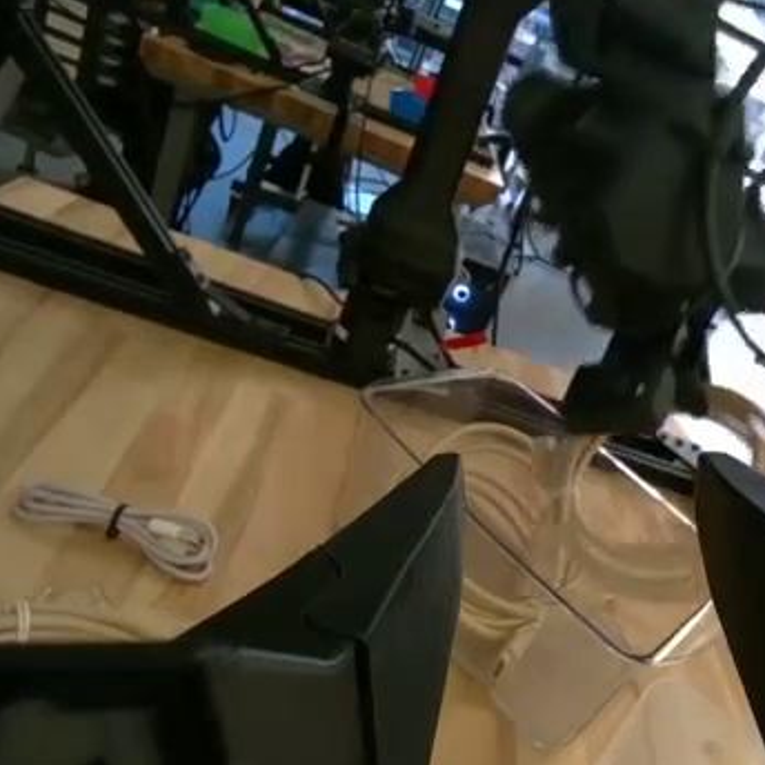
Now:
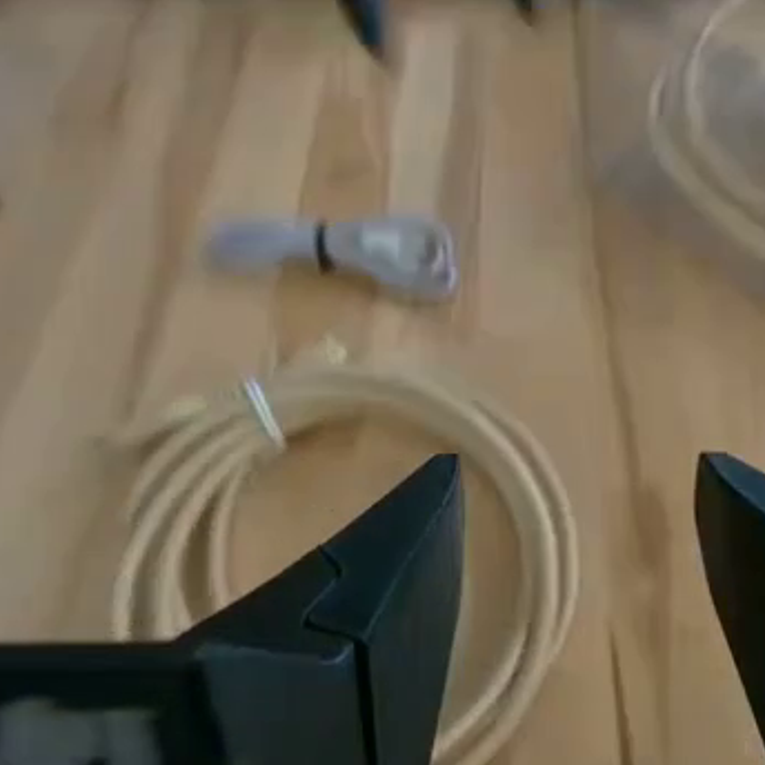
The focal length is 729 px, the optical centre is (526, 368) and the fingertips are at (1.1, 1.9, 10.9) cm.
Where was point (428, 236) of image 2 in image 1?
[200, 535]
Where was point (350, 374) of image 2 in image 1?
[104, 616]
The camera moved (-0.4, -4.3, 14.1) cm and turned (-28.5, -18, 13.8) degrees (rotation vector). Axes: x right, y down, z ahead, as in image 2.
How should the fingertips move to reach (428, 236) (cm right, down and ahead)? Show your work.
Match in image 1: (200, 535)
Lens distortion: small, but the shift is too small to rely on once the turn is undone
Estimated depth ~ 31.6 cm
Right of the camera = (x - centre x) * depth / focal length = (428 - 526) * 31.6 / 729 = -4.2 cm
Down from the camera = (y - centre y) * depth / focal length = (236 - 368) * 31.6 / 729 = -5.7 cm
Offset = (right, down, depth) - fingertips = (-4.2, -5.7, 31.6) - (1.1, 1.9, 10.9) = (-5.3, -7.6, 20.7) cm
Would the fingertips close on that exact spot? no
